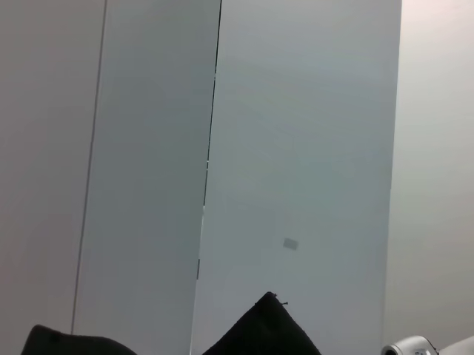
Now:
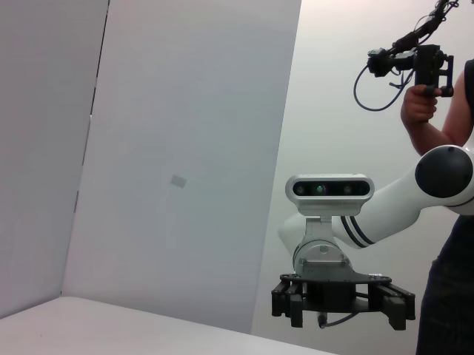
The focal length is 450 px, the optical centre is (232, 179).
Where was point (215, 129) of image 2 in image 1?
[323, 189]
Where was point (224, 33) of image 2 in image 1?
[324, 97]
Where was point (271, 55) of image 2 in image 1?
[373, 111]
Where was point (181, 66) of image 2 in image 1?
[285, 133]
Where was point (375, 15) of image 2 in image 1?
[472, 42]
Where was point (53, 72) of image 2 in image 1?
[174, 157]
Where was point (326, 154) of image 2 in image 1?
[433, 190]
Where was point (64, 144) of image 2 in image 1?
[185, 218]
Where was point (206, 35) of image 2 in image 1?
[306, 101]
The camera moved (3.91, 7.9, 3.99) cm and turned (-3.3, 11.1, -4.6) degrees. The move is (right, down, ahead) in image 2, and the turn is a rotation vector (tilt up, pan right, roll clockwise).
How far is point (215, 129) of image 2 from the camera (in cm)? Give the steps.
In image 1: (323, 189)
Lens distortion: small
With the camera's turn undone = (323, 189) rotated by (3.3, -11.1, 4.6) degrees = (235, 167)
Parallax in y = 167 - 129 = 38 px
Pixels from centre = 167 - 179 = -12 px
Depth = (focal length · move down - pixels from centre · move ahead) / parallax = (450 · 7.9 - (-12) · 3.99) / 38 = (3555 - (-47.88)) / 38 = 3602.88 / 38 = 94.8 cm
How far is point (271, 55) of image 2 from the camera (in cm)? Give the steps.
In image 1: (373, 111)
Lens distortion: small
With the camera's turn undone = (373, 111) rotated by (3.3, -11.1, 4.6) degrees = (288, 95)
Parallax in y = 95 - 55 = 40 px
Pixels from centre = 95 - 179 = -84 px
Depth = (focal length · move down - pixels from centre · move ahead) / parallax = (450 · 7.9 - (-84) · 3.99) / 40 = (3555 - (-335.16)) / 40 = 3890.16 / 40 = 97.3 cm
